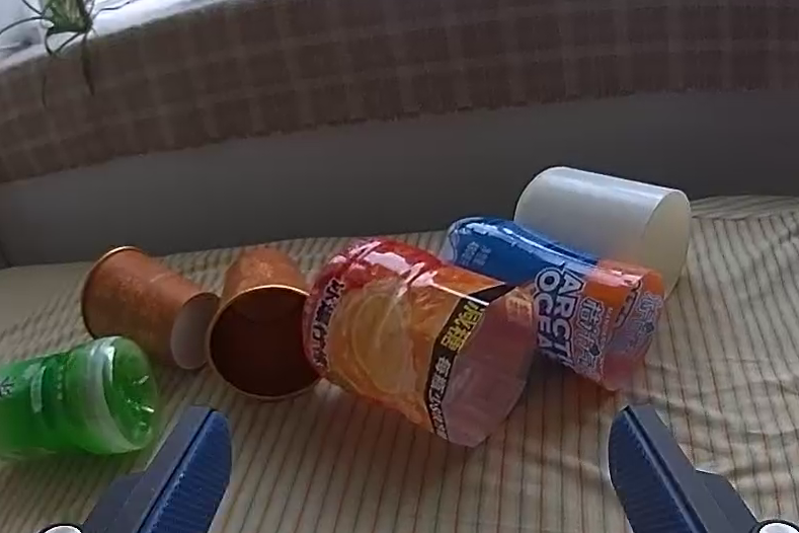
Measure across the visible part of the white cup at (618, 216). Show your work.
Physical size ≈ 10.5 cm
Edges: (537, 176), (687, 250)
Size in the image = √((687 − 537)² + (250 − 176)²) = 167 px
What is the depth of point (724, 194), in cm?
54.8
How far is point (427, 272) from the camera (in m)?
0.294
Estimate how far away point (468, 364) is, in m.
0.266
